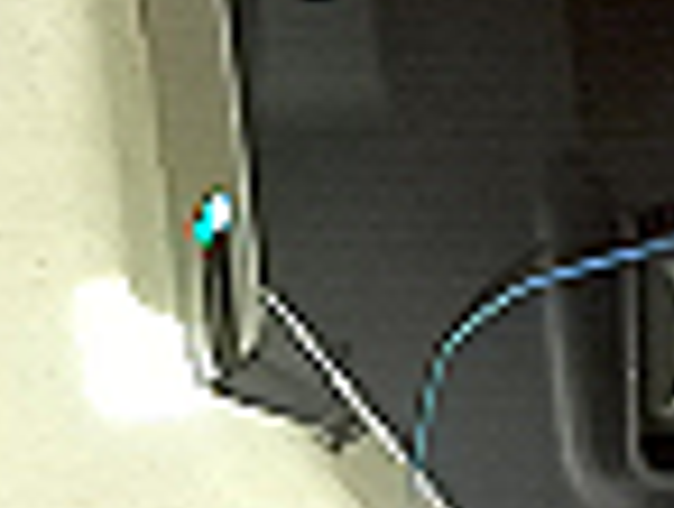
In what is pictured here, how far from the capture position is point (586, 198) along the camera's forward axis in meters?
0.533

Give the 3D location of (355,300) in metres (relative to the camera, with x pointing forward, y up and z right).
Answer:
(0.503, -0.028, 0.012)

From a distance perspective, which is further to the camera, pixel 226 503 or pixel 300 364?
pixel 226 503

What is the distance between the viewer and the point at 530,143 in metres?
0.539

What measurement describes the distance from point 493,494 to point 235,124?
0.904 ft

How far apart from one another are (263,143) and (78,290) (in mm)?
344

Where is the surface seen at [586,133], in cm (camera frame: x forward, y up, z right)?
(59.1, 8.7, 18.0)

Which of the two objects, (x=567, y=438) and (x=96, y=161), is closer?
(x=567, y=438)

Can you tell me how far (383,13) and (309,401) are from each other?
0.244 meters

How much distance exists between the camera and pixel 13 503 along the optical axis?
0.782 metres

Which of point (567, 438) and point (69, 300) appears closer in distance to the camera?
point (567, 438)

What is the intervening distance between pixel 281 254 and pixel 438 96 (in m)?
0.140

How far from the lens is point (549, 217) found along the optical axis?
53.6 centimetres

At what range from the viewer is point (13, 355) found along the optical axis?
0.767m

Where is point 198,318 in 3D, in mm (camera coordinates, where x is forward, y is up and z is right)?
(564, -43, -88)

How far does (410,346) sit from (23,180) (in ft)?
1.342

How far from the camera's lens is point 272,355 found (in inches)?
19.52

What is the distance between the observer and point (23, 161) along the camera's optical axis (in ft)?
2.473

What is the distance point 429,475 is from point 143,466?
0.380 metres

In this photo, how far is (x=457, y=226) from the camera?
522 millimetres

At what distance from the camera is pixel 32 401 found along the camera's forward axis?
775mm
